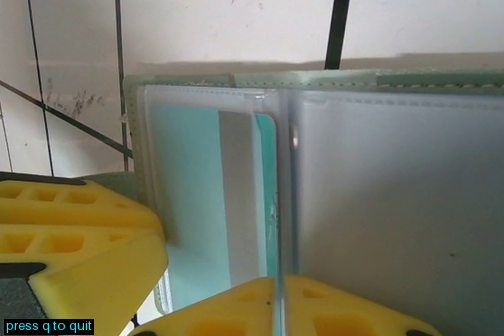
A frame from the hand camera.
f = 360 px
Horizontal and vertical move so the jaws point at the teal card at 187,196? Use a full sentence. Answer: The sideways and vertical offset from the gripper's axis to the teal card at 187,196 is 31 mm left and 8 mm up.
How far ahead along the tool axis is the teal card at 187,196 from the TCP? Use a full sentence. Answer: Only counting the approach direction, the teal card at 187,196 is forward of the fingertip plane by 35 mm.
